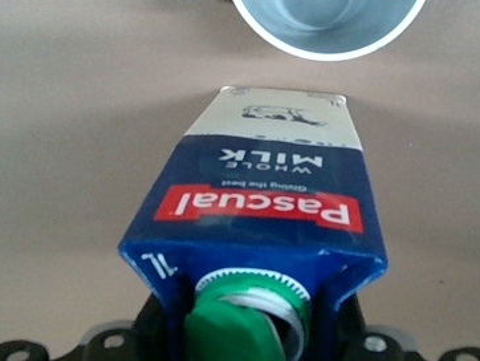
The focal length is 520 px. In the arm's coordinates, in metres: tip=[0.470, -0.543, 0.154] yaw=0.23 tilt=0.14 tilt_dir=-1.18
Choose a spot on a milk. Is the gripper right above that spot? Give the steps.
Milk: pixel (259, 198)
Where the gripper would land: (256, 318)
Gap right in the image ≈ 0.002 m
Gap up in the image ≈ 0.046 m
Image right, in the arm's axes = (cos(yaw), sin(yaw)) = (cos(0.23), sin(0.23)) = (0.974, 0.228)
Image up, in the arm's axes = (-sin(yaw), cos(yaw)) = (-0.228, 0.974)
Move = gap right × image right + gap up × image up = 0.002 × (0.974, 0.228) + 0.046 × (-0.228, 0.974) = (-0.009, 0.045) m
Goal = tip + move = (0.470, -0.543) + (-0.009, 0.045) = (0.461, -0.498) m
Distance to move = √((-0.009)² + 0.045²) = 0.046 m
Lined up (within 0.02 m)? 0.046 ≥ 0.02, so no
